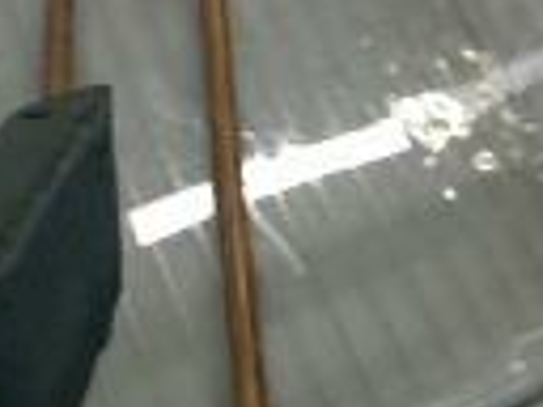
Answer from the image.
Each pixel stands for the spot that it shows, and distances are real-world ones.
<question>For the log: distance between the spot at x=519, y=167 and the spot at x=256, y=286? Roughly is fine.</question>
<answer>Around 3 inches.</answer>
<question>distance from camera to the spot at x=256, y=286? Roughly is fine.</question>
<answer>Around 8 inches.</answer>
<question>Please tell me the depth of the spot at x=485, y=171 as seen from the camera. Roughly is fine.</question>
<answer>Around 9 inches.</answer>
<question>i need the depth for the spot at x=519, y=167
Roughly is fine.</question>
<answer>Around 9 inches.</answer>
